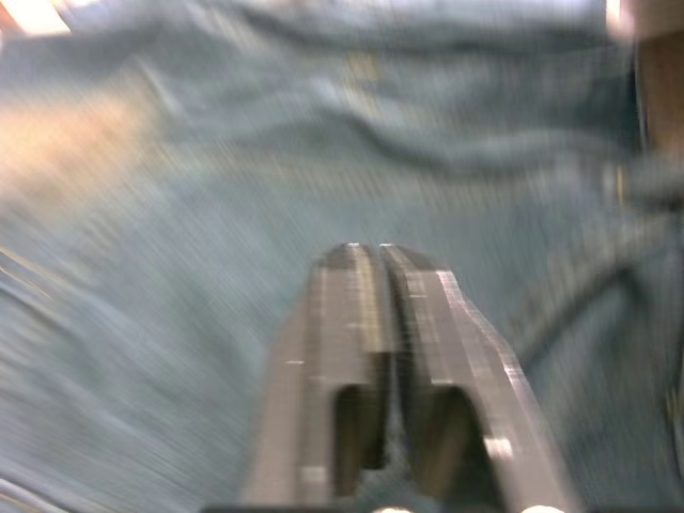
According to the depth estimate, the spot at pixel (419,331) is 6.5cm from the camera.
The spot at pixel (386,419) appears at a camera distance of 6.8cm.
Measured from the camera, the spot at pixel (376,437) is 6.7cm away.
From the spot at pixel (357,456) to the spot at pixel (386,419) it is 0.8cm.
